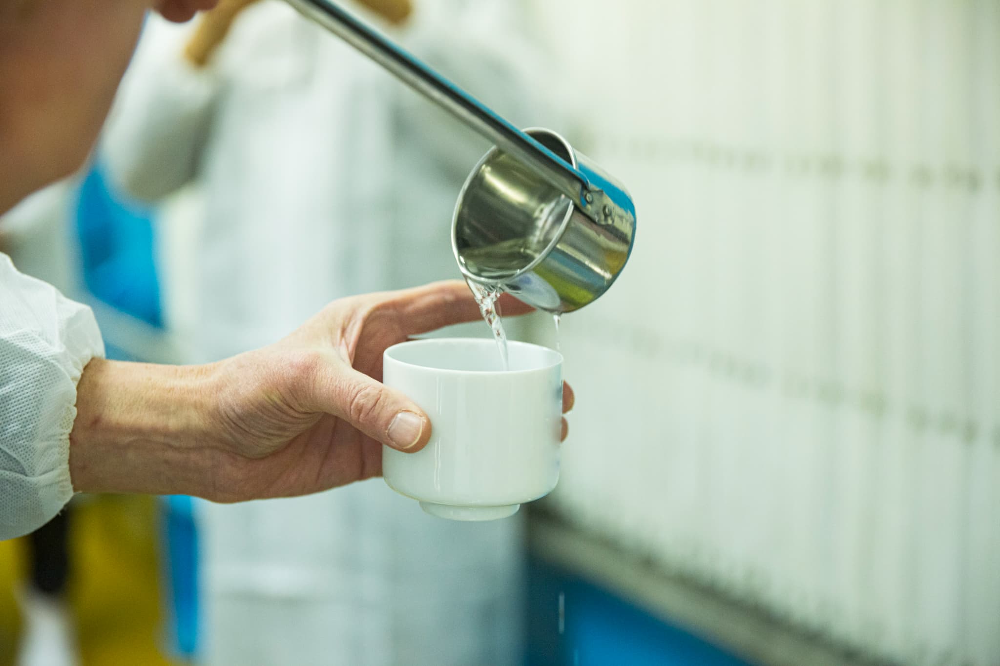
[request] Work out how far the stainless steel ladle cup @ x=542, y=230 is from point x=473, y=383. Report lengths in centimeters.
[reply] 9.4 cm
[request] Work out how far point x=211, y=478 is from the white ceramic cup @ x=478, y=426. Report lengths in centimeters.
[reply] 16.7 cm
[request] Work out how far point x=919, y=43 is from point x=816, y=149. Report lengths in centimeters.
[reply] 11.8 cm
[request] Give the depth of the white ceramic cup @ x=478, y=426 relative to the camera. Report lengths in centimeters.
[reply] 61.6 cm
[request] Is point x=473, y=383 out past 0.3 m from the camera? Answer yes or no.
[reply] yes
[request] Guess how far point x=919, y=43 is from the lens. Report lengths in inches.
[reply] 34.3 in
